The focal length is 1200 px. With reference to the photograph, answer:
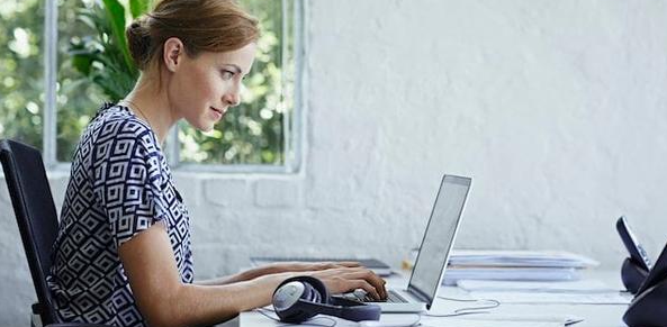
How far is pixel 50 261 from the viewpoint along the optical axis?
2.46 metres

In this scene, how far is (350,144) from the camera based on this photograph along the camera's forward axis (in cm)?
391

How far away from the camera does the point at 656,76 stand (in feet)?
12.9

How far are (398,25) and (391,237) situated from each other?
0.69m

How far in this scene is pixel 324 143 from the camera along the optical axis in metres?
3.91

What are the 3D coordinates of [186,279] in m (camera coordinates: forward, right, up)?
(2.48, -0.31, -0.24)

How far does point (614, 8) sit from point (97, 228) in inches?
86.3

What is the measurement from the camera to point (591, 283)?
123 inches

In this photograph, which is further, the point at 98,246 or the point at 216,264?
the point at 216,264

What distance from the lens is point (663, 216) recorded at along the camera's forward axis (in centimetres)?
396

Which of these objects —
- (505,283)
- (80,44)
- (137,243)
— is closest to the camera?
(137,243)

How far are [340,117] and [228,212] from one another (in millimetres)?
480

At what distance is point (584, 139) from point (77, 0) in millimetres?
1774

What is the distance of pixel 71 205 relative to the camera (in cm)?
238

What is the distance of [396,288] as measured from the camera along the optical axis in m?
2.97

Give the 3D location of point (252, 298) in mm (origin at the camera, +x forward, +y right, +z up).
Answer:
(2320, -157, -262)

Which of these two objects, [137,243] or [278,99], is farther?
[278,99]

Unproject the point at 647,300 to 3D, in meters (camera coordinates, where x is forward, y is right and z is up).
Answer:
(2.20, 0.57, -0.25)

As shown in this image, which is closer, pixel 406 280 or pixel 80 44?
pixel 406 280

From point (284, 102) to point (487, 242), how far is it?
2.73ft

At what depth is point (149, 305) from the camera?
2209 millimetres

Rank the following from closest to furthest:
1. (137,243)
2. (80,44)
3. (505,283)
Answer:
1. (137,243)
2. (505,283)
3. (80,44)

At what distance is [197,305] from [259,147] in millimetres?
1904
